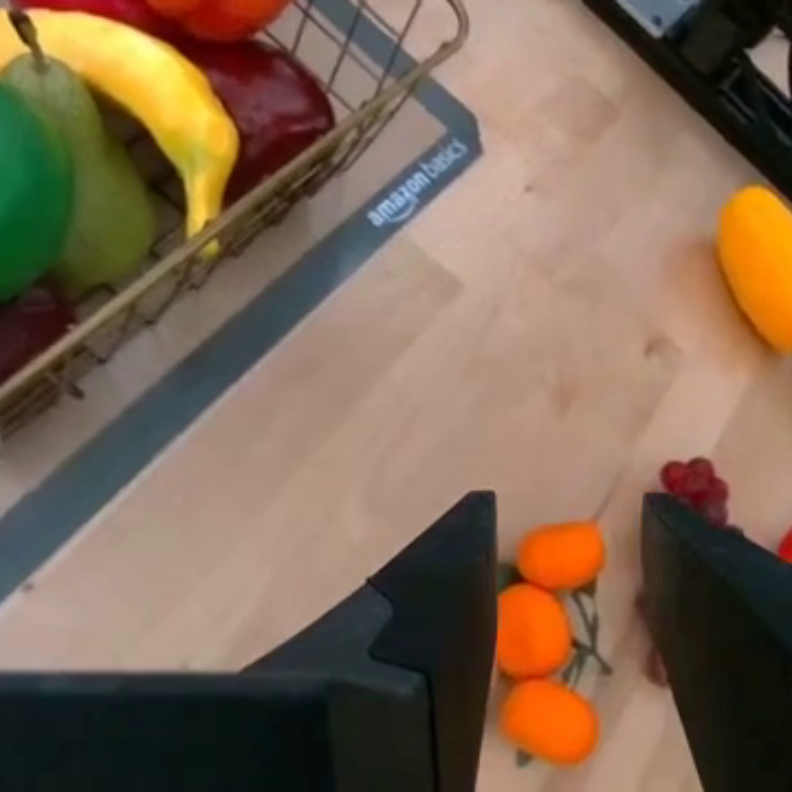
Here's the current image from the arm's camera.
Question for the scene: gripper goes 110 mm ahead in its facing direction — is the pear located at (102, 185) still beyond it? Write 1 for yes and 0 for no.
1
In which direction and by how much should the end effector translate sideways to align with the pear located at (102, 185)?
Left by 17.3 cm
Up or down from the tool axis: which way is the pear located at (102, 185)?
Up
